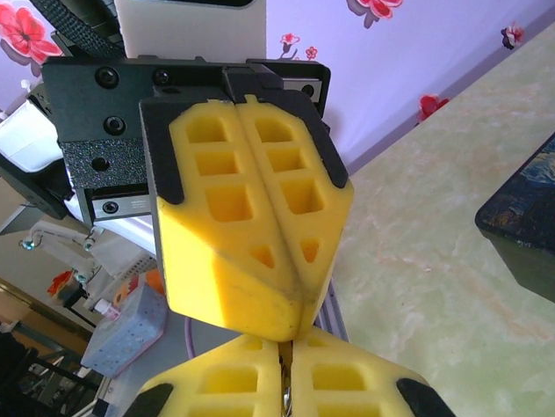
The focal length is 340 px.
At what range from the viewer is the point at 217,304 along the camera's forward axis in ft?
0.255

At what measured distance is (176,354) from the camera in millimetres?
632

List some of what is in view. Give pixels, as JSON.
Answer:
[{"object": "key", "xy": [284, 401]}]

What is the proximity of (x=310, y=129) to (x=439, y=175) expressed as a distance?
0.427m

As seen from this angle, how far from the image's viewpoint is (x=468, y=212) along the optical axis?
39.1cm

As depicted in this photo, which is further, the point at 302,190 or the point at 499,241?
the point at 499,241

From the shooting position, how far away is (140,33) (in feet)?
0.350

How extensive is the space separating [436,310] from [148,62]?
33.6cm

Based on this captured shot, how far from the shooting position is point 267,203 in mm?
81

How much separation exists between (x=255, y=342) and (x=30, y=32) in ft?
2.376

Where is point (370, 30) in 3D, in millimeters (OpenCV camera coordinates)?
(163, -314, 599)

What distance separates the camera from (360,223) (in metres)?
0.521

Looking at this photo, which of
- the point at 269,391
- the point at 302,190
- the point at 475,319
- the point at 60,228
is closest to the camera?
the point at 269,391

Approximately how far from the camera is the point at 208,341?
58.7 cm

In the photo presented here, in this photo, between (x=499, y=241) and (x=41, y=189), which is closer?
(x=499, y=241)

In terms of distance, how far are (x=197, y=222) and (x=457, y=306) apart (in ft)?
1.070

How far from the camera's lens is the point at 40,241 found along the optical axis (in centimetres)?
114.5

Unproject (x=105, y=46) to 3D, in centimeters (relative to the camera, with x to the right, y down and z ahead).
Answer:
(-8.2, -7.7, 16.1)
